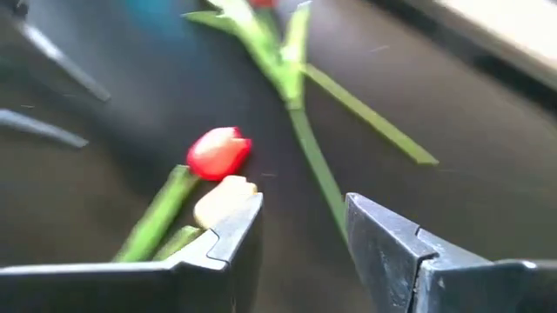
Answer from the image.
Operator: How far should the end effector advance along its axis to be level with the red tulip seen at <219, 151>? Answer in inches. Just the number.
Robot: 4.3
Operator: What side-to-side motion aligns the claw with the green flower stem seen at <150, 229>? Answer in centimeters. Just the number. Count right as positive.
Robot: -11.5
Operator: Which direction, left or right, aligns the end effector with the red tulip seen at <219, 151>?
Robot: left
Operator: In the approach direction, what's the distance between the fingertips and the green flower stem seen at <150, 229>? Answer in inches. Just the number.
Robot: 3.5
